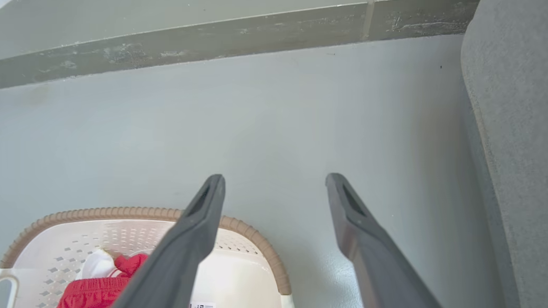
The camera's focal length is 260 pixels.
Q: Which of the surface at x=13, y=244 and the surface at x=11, y=40 is at the greater distance from the camera?
A: surface at x=11, y=40
Q: Answer this for the image: the surface at x=373, y=180 closer to the camera than the surface at x=49, y=112? Reply YES or NO.
A: YES
Q: Length of the straight line joining the surface at x=13, y=244 and the surface at x=28, y=61, in millimeters?
A: 444
Q: Report the depth value at the surface at x=28, y=61. Answer in millimeters.
A: 484
Q: Can you see whether the surface at x=167, y=73 or the surface at x=472, y=94 is farther from the camera?
A: surface at x=167, y=73
